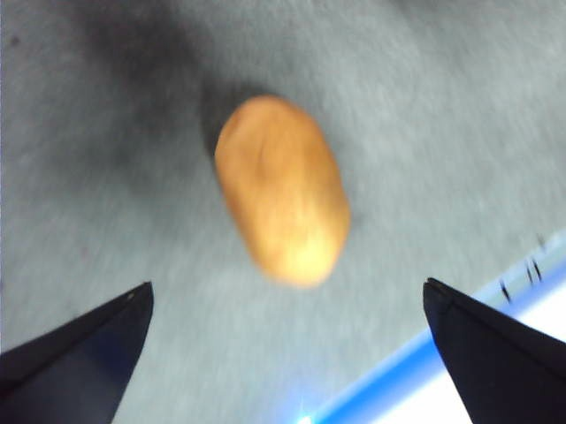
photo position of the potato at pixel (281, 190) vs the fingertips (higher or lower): higher
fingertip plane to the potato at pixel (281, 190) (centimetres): 5.2
